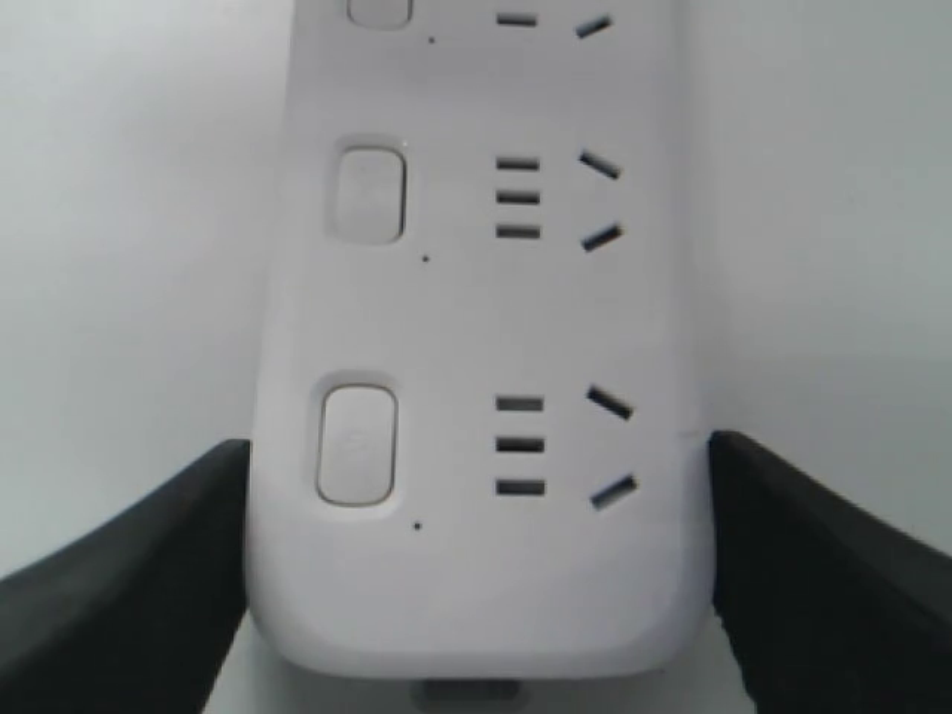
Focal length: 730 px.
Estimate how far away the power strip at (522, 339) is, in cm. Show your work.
Real size: about 6.1 cm
Opposite edges: (265, 339), (687, 339)
Apparent size = 687 - 265 = 422 px
Depth = focal length * real size / apparent size = 730 * 6.1 / 422 = 10.6 cm
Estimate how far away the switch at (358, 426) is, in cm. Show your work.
Real size: about 1.6 cm
Opposite edges: (353, 504), (362, 385)
Apparent size = sqrt((362 - 353)^2 + (504 - 385)^2) = 119 px
Depth = focal length * real size / apparent size = 730 * 1.6 / 119 = 9.8 cm
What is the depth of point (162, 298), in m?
0.14
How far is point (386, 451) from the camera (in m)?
0.10
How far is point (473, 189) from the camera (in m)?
0.11
